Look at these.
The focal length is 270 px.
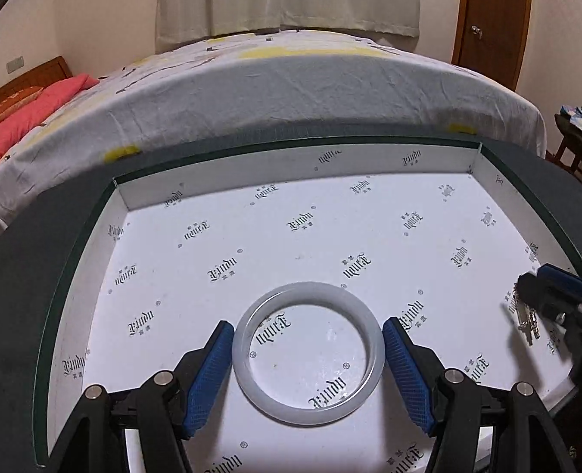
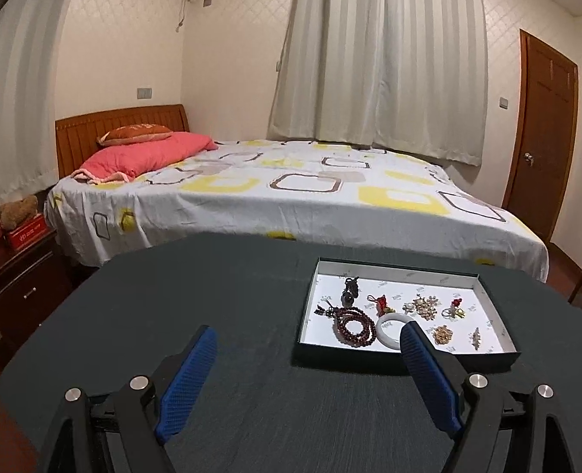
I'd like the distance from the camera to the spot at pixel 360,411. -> Roughly 240 millimeters from the viewpoint.
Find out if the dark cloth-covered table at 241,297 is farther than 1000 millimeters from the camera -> no
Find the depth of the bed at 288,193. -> Estimated at 747 millimeters.
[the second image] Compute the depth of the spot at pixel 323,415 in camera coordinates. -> Somewhere near 239 millimeters.
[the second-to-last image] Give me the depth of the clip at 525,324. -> Around 105 millimeters.
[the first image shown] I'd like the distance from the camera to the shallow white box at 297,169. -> Roughly 201 millimeters from the viewpoint.
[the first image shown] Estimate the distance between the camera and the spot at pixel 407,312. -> Depth: 124 millimeters.
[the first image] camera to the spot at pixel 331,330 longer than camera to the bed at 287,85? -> no
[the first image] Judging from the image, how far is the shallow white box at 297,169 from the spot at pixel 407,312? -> 132 millimeters or so.
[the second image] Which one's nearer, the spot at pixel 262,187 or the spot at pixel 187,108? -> The spot at pixel 262,187 is nearer.
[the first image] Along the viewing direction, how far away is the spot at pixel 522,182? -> Its depth is about 150 millimeters.
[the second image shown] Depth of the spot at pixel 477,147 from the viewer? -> Approximately 1615 millimeters.
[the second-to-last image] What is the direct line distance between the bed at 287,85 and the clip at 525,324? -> 377 millimeters or so.
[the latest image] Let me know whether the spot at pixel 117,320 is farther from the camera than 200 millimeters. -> yes
